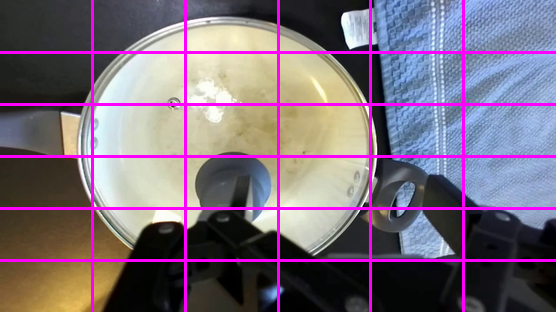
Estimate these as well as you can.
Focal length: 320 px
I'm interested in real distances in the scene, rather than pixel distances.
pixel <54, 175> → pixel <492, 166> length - 521 mm
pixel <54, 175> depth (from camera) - 351 mm
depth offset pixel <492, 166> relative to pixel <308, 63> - 118 mm
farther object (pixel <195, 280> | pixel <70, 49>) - pixel <70, 49>
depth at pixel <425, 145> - 377 mm
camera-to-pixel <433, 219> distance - 152 mm
